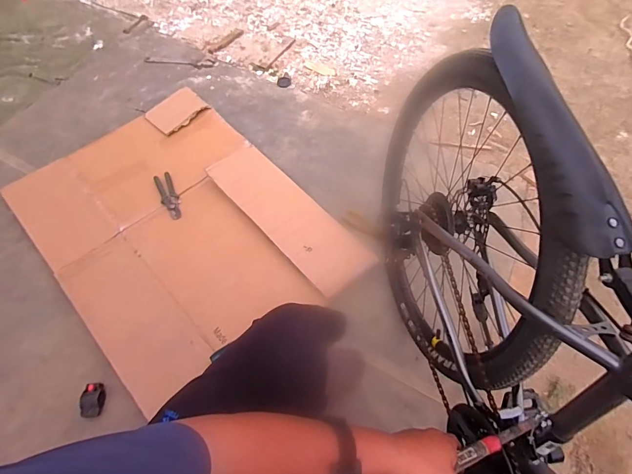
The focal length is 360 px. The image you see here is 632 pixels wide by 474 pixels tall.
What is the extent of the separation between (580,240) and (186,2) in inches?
75.32

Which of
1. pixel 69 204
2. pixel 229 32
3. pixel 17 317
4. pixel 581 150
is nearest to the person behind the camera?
pixel 581 150

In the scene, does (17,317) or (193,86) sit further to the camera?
(193,86)

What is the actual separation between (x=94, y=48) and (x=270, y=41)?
730 millimetres

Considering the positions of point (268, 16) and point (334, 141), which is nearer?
point (334, 141)

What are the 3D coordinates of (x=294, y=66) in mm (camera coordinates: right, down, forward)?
(-91, -711, 1507)

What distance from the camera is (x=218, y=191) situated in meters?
1.12

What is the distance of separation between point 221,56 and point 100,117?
53.4cm

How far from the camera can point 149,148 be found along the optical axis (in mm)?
1203

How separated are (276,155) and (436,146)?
2.102 feet

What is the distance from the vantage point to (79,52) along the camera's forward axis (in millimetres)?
1481

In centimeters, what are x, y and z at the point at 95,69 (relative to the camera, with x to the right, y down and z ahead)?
(-87.3, -66.6, 143.6)

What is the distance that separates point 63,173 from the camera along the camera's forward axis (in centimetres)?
113.2

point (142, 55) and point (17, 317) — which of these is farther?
point (142, 55)

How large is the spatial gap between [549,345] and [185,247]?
89.8 centimetres

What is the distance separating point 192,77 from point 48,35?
2.262 ft

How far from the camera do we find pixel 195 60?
147.2 centimetres

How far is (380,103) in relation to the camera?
1.39 metres

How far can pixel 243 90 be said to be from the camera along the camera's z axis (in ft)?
4.63

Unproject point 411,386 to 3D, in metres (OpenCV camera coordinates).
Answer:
(0.232, 0.363, 0.881)

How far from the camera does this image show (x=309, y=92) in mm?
1425

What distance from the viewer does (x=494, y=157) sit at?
1256mm

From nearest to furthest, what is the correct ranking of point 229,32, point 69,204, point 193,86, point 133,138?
point 69,204
point 133,138
point 193,86
point 229,32
